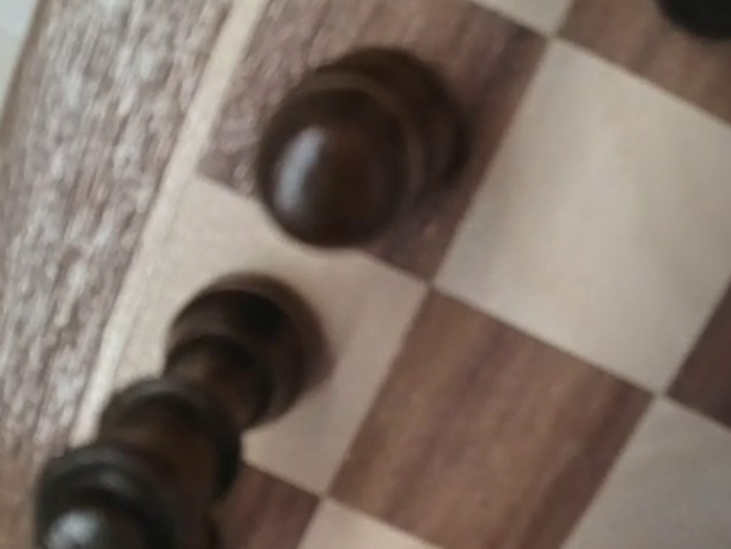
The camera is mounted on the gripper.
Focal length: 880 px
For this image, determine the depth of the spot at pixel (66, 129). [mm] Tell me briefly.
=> Maybe 100 mm.
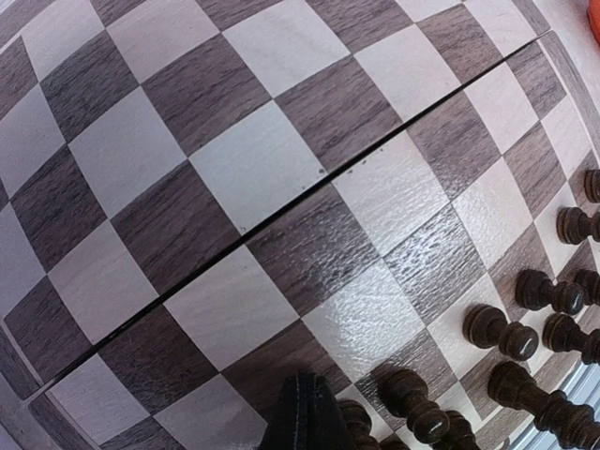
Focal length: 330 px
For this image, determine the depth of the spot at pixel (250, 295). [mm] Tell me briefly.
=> Maybe 94 mm.
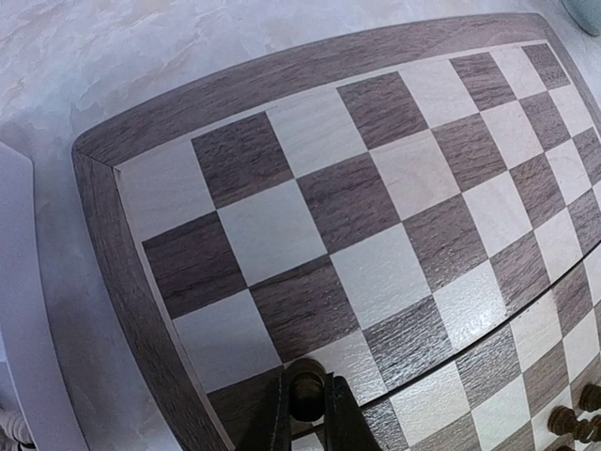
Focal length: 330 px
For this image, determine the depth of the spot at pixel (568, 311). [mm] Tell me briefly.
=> Maybe 123 mm.
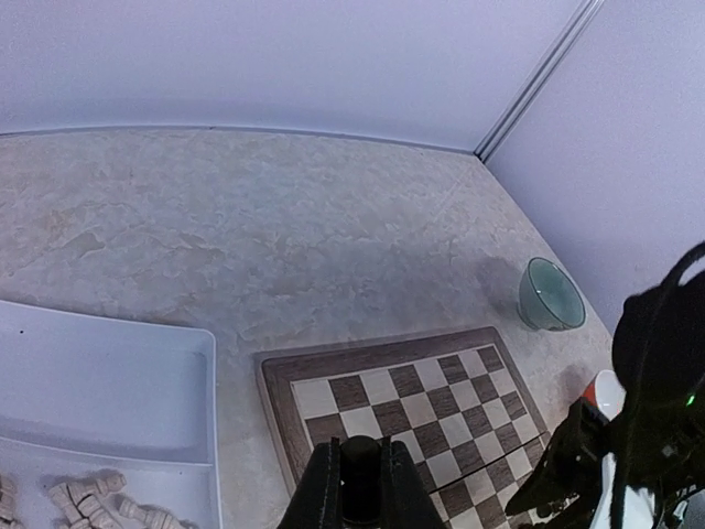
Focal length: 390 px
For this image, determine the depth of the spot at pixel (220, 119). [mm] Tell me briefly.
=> Maybe 532 mm.
